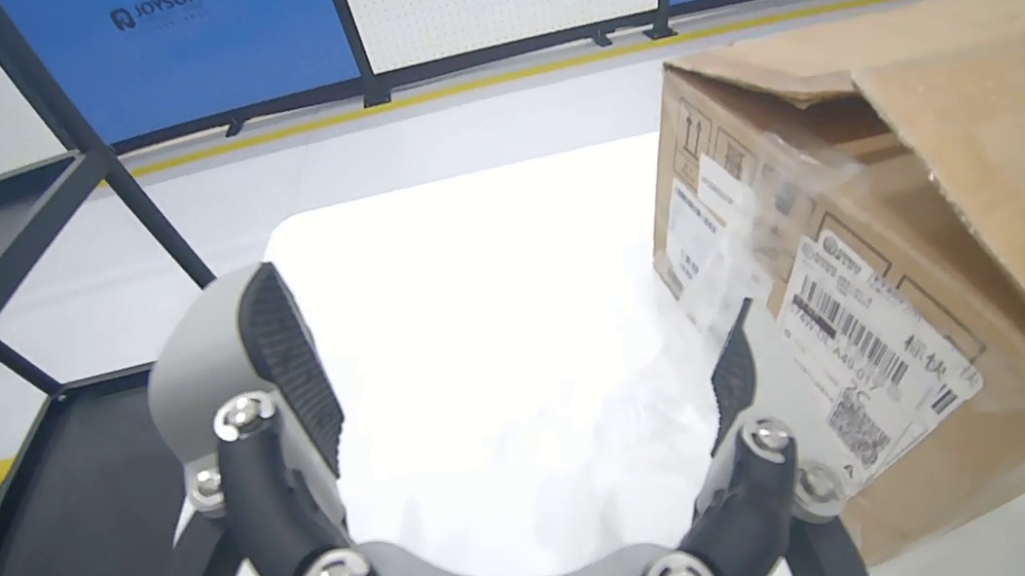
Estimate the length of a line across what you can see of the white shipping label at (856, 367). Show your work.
True size ≈ 7.8 cm
Edge pixels: (787, 287), (919, 440)
Apparent size = √((919 - 787)² + (440 - 287)²) = 202 px
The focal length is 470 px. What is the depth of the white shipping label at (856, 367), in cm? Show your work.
Distance from the camera = focal length · true size / apparent size = 470 · 7.8 / 202 = 18.1 cm
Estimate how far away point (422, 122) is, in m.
2.07
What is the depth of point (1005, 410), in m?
0.12
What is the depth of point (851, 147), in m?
0.18
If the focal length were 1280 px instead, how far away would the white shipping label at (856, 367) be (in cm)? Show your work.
Distance from the camera = focal length · true size / apparent size = 1280 · 7.8 / 202 = 49.4 cm
